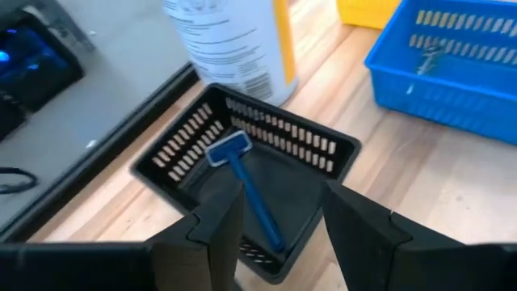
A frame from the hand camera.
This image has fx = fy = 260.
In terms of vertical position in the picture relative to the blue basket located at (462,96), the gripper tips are further down.
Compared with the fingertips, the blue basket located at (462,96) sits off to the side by 141 mm to the right.
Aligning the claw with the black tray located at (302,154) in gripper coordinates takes 27 mm to the right and 30 mm down.
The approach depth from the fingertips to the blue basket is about 100 mm.
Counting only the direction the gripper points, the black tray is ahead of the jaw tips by 121 mm.
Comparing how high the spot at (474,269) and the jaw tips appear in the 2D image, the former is lower.
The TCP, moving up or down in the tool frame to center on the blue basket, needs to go 25 mm up.
